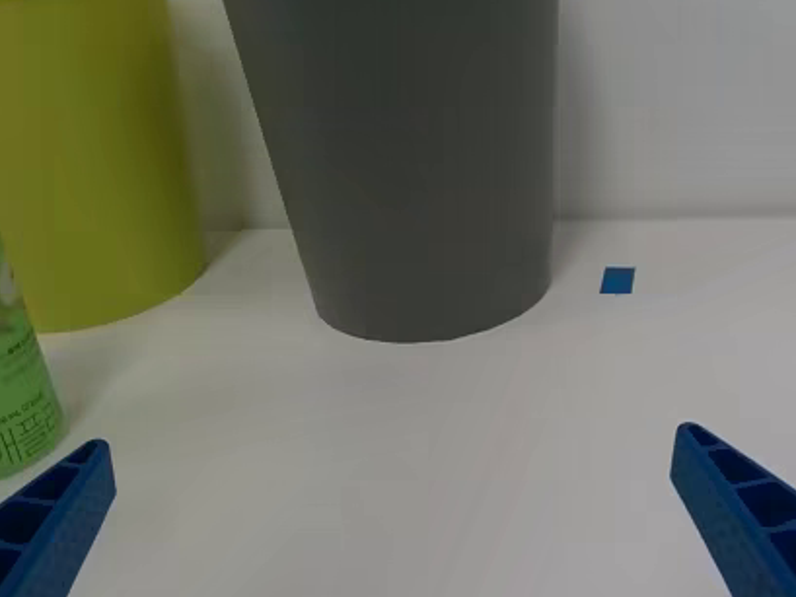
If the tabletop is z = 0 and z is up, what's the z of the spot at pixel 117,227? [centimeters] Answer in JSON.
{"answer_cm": 6.6}
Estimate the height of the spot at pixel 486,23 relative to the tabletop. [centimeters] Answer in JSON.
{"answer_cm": 17.4}
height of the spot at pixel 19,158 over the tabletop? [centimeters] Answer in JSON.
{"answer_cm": 12.7}
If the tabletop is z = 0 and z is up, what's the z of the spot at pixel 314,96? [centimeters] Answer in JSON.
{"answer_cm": 15.0}
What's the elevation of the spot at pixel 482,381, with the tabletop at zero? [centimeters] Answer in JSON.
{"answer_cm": 0.0}
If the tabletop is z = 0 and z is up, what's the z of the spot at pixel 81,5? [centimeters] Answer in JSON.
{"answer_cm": 20.8}
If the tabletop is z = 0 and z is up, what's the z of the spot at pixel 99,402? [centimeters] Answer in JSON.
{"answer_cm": 0.0}
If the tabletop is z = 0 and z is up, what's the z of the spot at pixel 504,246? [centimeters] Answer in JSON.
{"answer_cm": 4.9}
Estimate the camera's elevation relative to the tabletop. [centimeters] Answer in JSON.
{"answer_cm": 22.1}
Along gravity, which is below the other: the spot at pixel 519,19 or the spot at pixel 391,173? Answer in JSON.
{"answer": "spot at pixel 391,173"}
